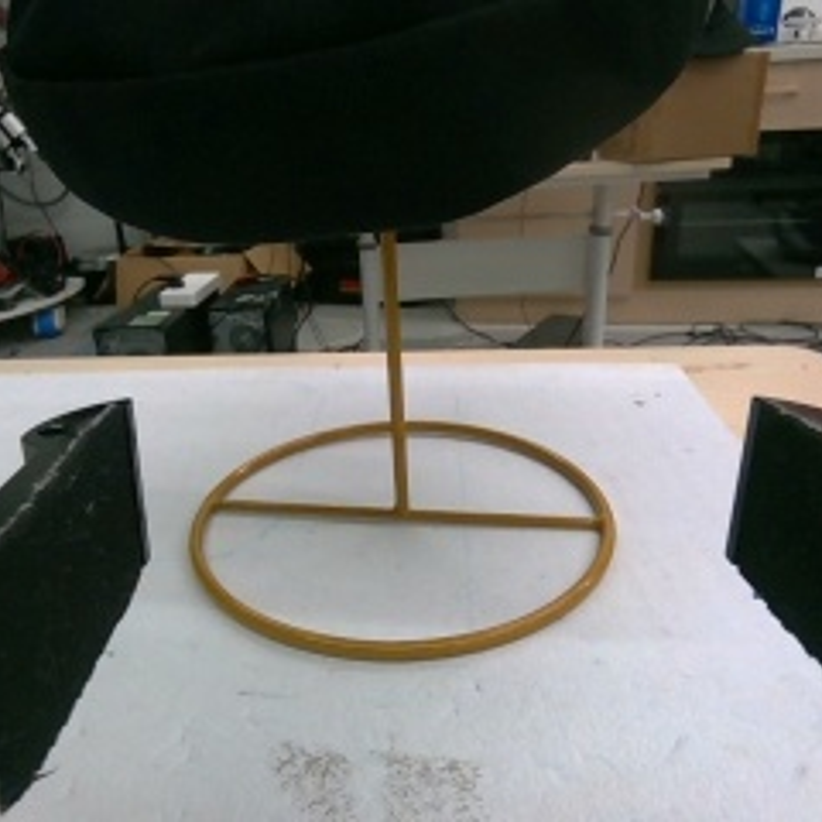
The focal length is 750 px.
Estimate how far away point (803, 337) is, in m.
2.33
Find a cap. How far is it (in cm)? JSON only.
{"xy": [354, 104], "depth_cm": 12.8}
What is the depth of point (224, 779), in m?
0.18
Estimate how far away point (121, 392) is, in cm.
43.2
